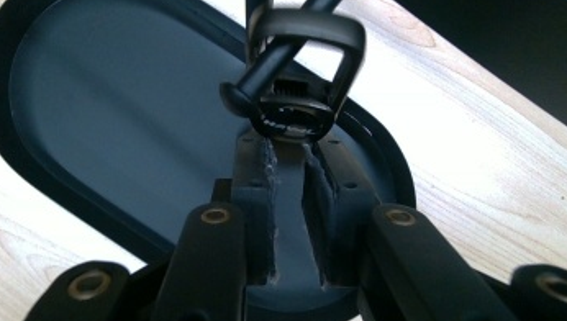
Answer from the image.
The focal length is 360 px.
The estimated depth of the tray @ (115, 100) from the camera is 9.3 in.
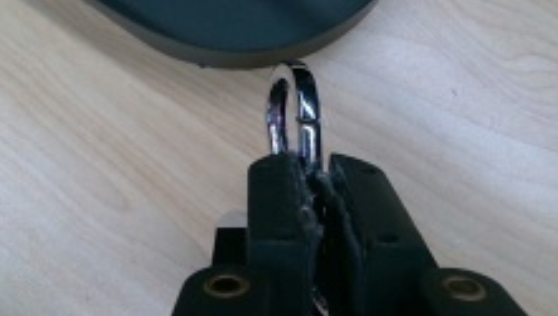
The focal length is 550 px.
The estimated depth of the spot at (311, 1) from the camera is 9.4 in.
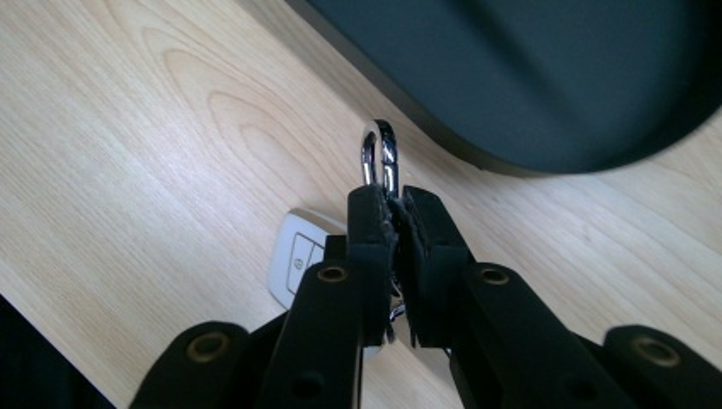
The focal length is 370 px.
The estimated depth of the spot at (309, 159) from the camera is 6.8 in.
